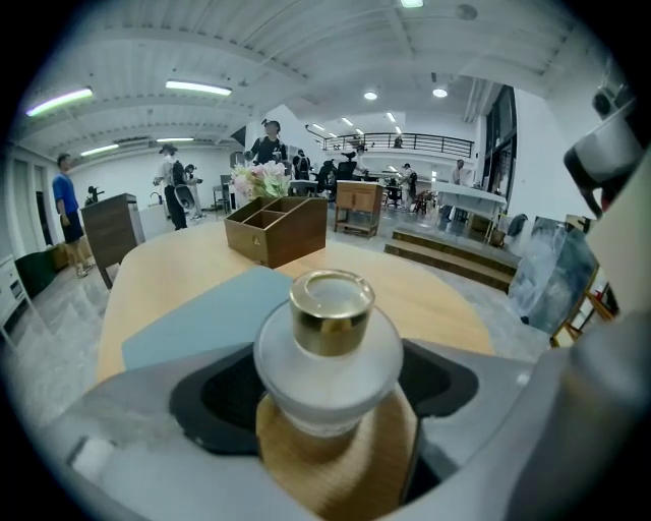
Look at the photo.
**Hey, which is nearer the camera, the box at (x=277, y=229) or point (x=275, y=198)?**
Closer: the box at (x=277, y=229)

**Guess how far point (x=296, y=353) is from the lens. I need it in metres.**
It's about 0.072 metres away.

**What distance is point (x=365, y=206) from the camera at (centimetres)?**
Approximately 182.8 centimetres.

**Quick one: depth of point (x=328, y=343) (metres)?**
0.067 metres.

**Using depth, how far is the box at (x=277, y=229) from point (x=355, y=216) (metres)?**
The distance is about 2.105 metres.

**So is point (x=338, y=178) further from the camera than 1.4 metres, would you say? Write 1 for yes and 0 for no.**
1

